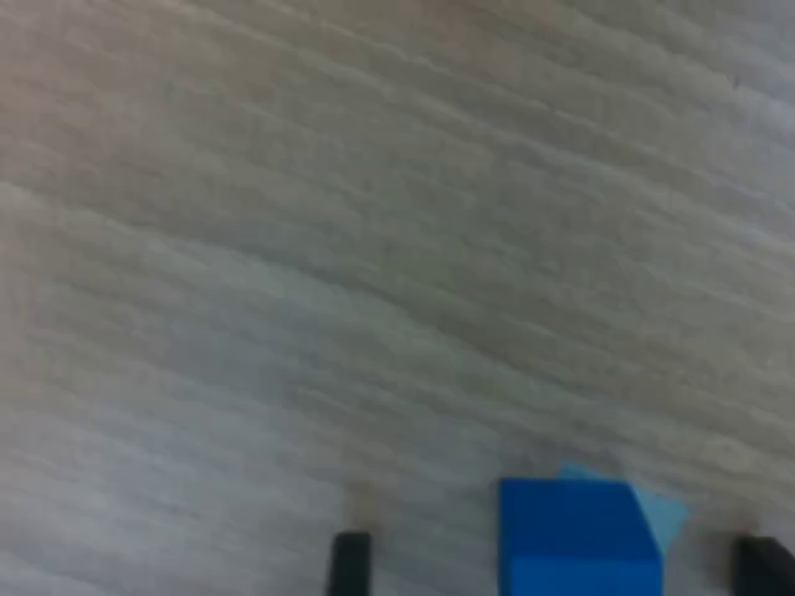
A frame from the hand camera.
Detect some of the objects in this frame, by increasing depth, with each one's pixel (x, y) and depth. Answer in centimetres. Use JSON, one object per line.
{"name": "blue cube", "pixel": [558, 537], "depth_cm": 13.4}
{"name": "light blue paper piece", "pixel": [666, 517], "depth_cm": 15.4}

